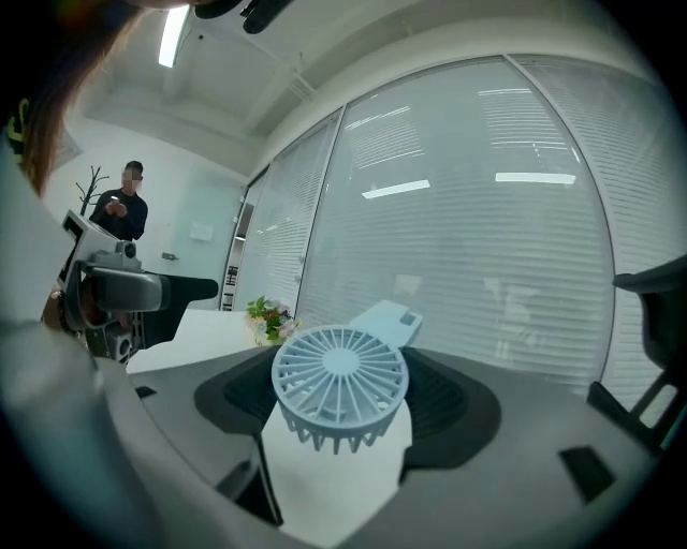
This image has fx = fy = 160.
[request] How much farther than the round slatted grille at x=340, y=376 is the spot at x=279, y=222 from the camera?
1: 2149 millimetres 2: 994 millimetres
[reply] 2
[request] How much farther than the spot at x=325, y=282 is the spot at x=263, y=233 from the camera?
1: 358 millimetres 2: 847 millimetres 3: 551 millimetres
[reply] 3
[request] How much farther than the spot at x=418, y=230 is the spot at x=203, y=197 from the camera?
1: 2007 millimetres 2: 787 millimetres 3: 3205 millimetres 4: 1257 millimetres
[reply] 4
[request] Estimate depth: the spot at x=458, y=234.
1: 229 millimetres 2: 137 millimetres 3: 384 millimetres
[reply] 3
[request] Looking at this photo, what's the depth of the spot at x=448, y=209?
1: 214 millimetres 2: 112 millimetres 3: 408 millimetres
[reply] 3
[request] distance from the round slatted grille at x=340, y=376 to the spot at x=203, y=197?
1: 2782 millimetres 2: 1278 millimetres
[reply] 1
